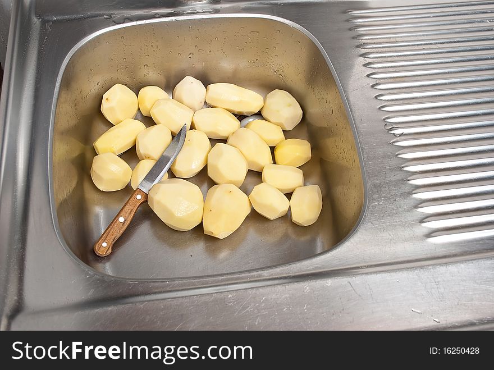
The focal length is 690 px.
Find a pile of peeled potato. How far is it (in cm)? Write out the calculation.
Pixel: (200, 153)
Edge pixels: (106, 131), (318, 187)
Span in the image = √((318 - 106)² + (187 - 131)²) = 219 px
True span ≈ 28.1 cm
Depth = focal length · true span / span in the image = 690 · 28.1 / 219 = 88.5 cm
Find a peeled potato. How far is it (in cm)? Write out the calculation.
Pixel: (234, 99)
Edge pixels: (206, 91), (262, 105)
Span in the image = √((262 - 206)² + (105 - 91)²) = 58 px
True span ≈ 7.8 cm
Depth = focal length · true span / span in the image = 690 · 7.8 / 58 = 92.8 cm
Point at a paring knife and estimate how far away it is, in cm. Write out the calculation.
Pixel: (139, 196)
Edge pixels: (97, 255), (186, 126)
Span in the image = √((186 - 97)² + (255 - 126)²) = 157 px
True span ≈ 18.8 cm
Depth = focal length · true span / span in the image = 690 · 18.8 / 157 = 82.6 cm
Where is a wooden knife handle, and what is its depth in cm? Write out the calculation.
Pixel: (119, 223)
Edge pixels: (97, 254), (142, 191)
Span in the image = √((142 - 97)² + (254 - 191)²) = 77 px
True span ≈ 9.3 cm
Depth = focal length · true span / span in the image = 690 · 9.3 / 77 = 83.3 cm
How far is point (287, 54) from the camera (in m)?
0.943
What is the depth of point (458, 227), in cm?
74.5
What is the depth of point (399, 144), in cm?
80.3
